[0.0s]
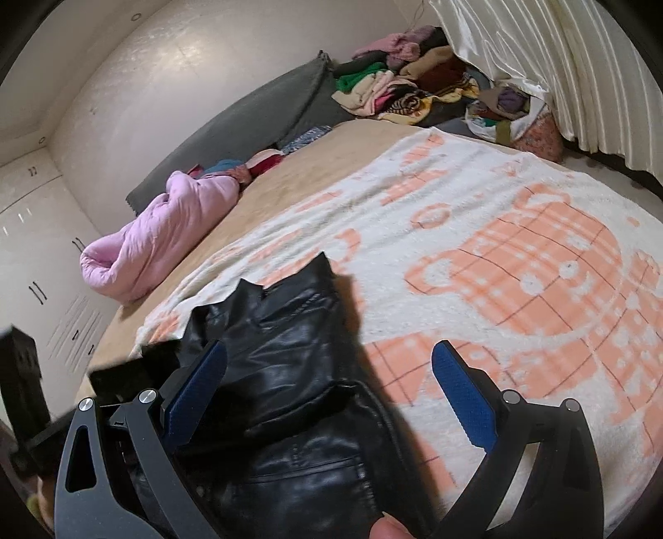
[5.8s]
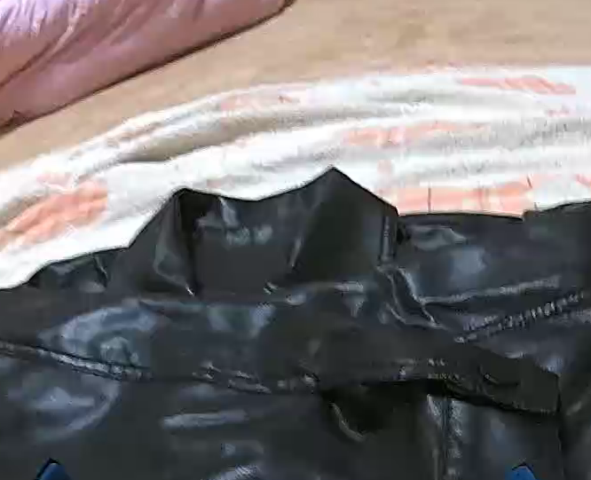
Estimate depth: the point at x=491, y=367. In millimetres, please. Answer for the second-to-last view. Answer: 152 millimeters
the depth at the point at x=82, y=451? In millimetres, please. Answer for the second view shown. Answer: 211 millimeters
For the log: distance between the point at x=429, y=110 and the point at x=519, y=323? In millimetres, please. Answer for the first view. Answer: 1438 millimeters
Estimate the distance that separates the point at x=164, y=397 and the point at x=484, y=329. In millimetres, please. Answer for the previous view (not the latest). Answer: 216 millimeters
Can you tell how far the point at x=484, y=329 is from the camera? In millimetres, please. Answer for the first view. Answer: 178 millimeters
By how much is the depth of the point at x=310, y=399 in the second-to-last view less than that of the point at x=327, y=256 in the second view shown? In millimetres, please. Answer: 113 millimeters
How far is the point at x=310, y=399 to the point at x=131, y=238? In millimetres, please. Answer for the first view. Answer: 1060 millimeters
